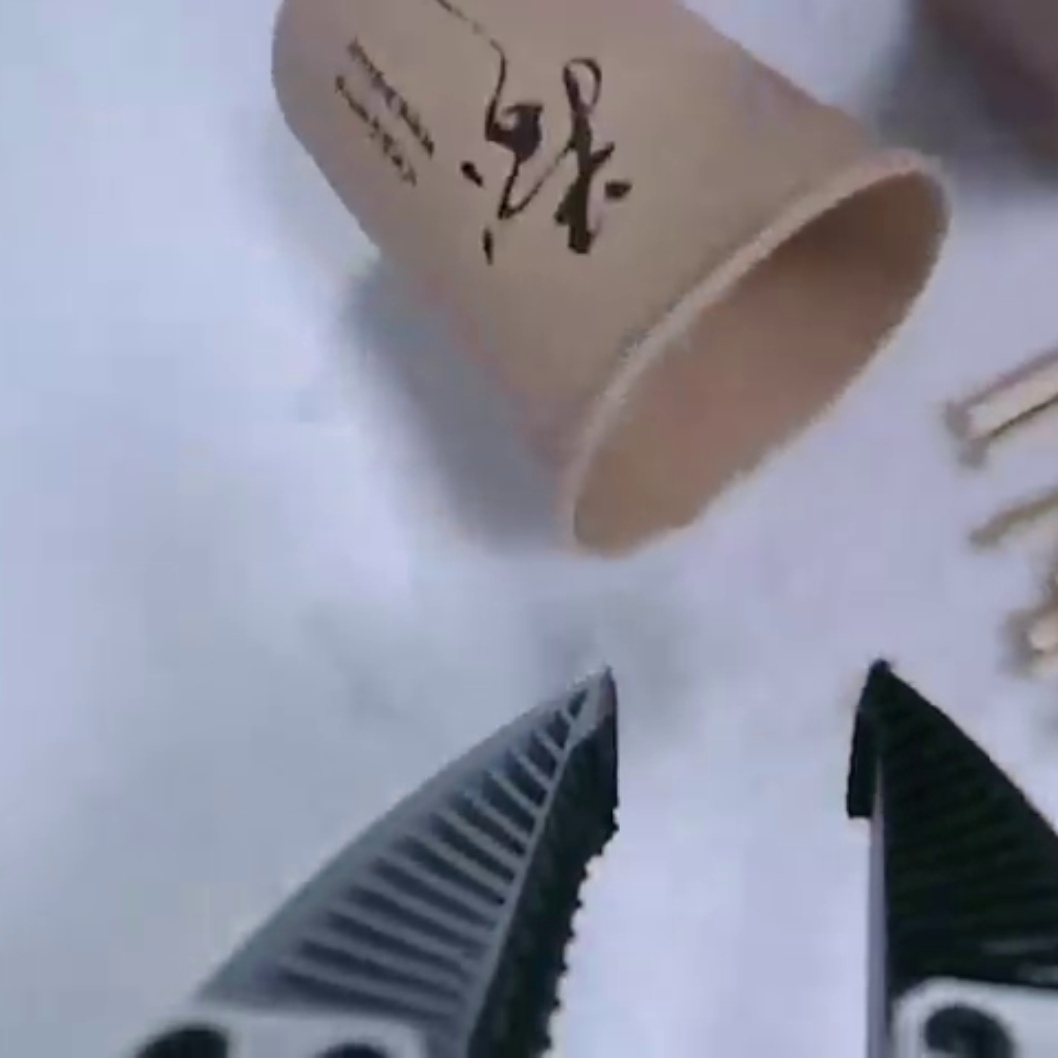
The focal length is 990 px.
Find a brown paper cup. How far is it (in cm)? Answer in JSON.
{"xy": [607, 243], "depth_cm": 11.4}
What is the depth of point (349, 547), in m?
0.20
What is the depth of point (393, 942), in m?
0.08
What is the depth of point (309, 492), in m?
0.20
